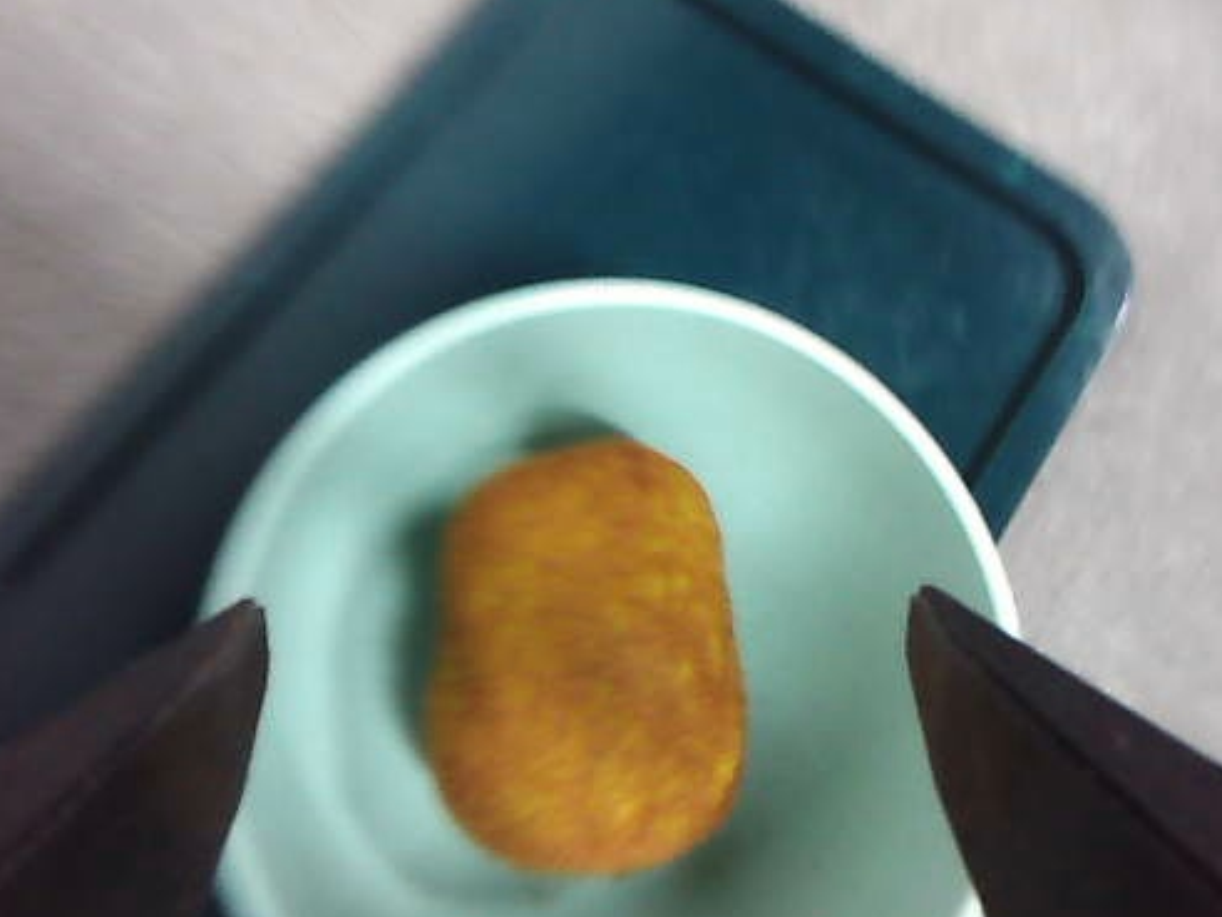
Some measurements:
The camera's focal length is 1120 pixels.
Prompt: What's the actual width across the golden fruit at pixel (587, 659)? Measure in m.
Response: Approximately 0.051 m

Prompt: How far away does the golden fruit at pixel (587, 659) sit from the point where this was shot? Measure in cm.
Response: Approximately 18.0 cm

